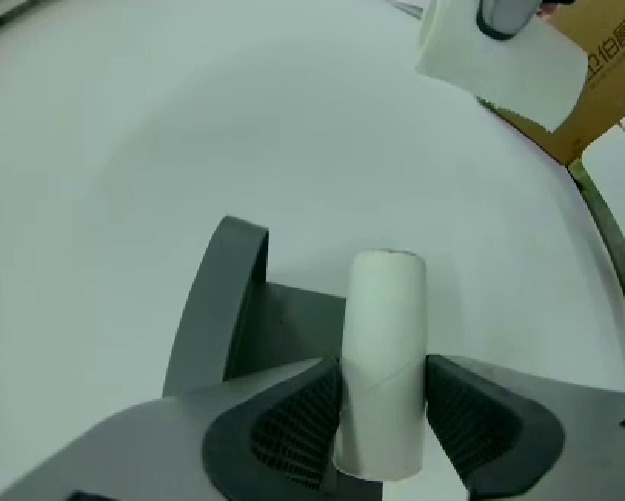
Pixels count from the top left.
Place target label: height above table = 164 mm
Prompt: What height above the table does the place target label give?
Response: 164 mm

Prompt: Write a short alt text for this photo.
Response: A robot gripper holds a white cylinder above a dark grey holder on a white surface.

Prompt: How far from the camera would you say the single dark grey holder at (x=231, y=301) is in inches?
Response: Around 3.6in.

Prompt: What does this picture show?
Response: It shows your two gripper fingers pinching a pale cylindrical object, with a dark grey holder just behind it on a white table.

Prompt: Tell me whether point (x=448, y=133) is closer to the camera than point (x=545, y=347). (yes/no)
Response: No.

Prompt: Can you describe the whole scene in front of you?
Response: Your gripper, with dark ribbed pads, is holding a whitish cylinder near a dark grey holder on a large white surface. At the upper right, a white paper-like roll or sheet with a jagged edge hangs near another grey gripper-like part, and a brown cardboard box with dark printed characters is beside it.

